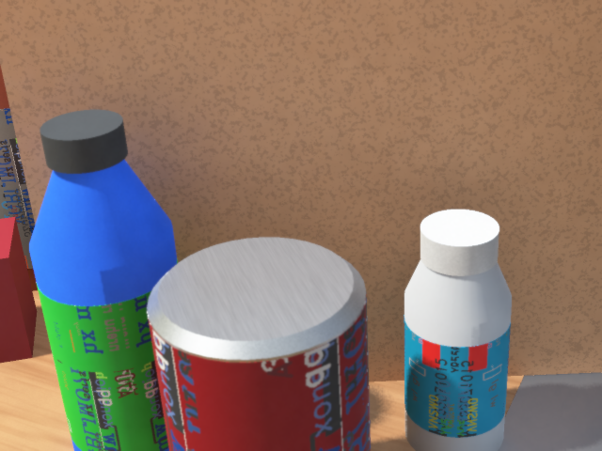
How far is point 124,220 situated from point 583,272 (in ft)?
0.668

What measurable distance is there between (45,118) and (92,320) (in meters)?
0.089

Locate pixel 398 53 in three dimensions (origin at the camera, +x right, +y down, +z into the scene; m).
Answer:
(0.038, -0.068, 0.361)

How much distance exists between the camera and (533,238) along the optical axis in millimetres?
400

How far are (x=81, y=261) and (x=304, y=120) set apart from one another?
0.107m

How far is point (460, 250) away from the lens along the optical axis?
343 millimetres

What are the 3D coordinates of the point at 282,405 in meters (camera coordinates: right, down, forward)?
(-0.006, 0.056, 0.289)

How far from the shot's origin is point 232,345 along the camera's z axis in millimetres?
281

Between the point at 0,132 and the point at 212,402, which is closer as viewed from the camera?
the point at 212,402

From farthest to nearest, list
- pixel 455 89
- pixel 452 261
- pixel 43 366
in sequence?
pixel 43 366, pixel 455 89, pixel 452 261

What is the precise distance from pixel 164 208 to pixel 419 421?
0.140 metres

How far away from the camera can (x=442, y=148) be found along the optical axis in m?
0.380

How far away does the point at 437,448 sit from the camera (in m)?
0.383

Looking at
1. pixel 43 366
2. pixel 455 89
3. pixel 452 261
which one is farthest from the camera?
pixel 43 366

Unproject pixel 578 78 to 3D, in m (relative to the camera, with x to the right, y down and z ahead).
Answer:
(0.110, -0.058, 0.366)

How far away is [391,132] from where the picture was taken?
1.237 ft

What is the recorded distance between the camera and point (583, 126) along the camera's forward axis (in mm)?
375

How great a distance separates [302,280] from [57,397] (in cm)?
18.5

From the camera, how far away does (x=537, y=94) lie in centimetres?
36.9

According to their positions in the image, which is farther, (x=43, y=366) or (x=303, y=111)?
(x=43, y=366)

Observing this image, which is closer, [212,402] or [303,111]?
[212,402]

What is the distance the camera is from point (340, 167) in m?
0.384

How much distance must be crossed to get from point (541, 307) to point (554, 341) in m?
0.020
